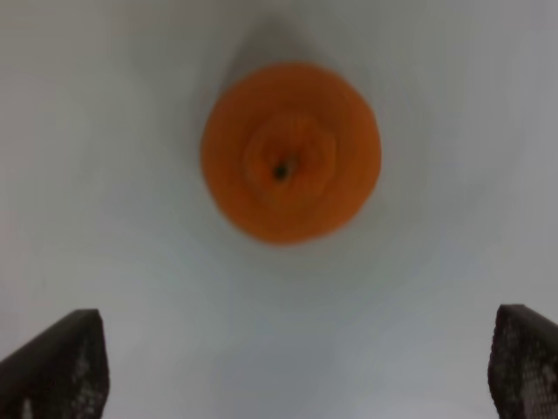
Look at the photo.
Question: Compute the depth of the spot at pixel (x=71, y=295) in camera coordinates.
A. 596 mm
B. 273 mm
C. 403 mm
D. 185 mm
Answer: B

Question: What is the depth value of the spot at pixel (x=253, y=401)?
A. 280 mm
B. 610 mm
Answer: A

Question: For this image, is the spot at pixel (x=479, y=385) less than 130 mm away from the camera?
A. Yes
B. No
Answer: B

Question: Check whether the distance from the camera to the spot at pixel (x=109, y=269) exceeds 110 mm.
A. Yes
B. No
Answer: A

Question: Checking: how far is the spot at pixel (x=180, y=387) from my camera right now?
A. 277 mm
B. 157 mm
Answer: A

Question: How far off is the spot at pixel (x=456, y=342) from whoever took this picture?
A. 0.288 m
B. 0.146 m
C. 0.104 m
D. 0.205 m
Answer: A

